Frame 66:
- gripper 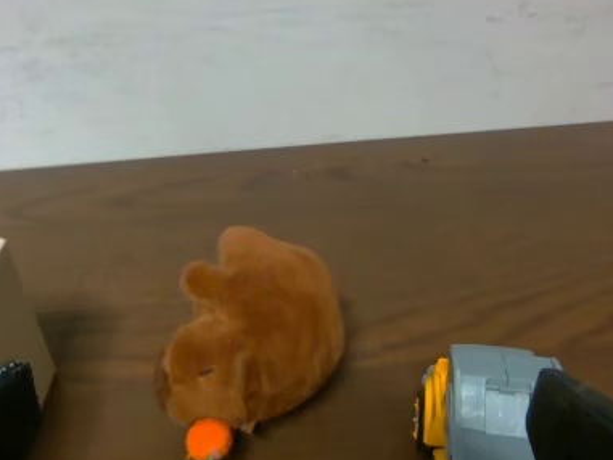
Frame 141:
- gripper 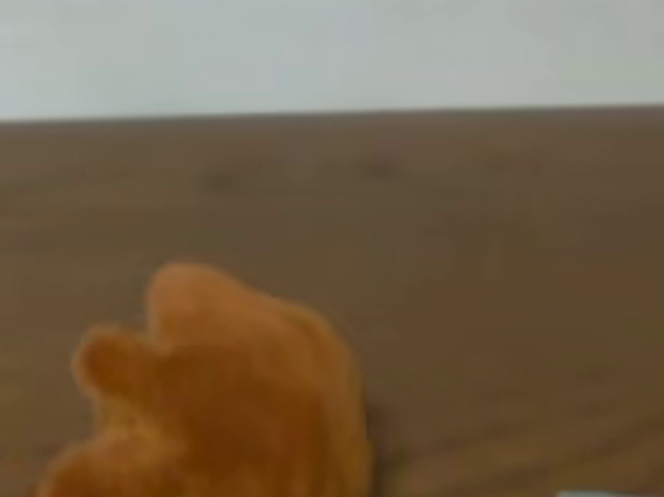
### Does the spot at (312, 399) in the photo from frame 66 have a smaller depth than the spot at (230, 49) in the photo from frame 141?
Yes.

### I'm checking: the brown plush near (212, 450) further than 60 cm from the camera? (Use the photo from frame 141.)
No.

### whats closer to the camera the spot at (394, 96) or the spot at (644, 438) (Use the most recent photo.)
The spot at (644, 438).

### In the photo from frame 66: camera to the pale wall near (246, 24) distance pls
Approximately 54.1 cm.

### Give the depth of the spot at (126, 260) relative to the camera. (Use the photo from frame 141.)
Approximately 47.8 cm.

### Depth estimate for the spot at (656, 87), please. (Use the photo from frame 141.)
Approximately 64.3 cm.

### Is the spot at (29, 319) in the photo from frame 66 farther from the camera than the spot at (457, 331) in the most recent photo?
No.

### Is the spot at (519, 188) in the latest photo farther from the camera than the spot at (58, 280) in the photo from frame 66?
Yes.

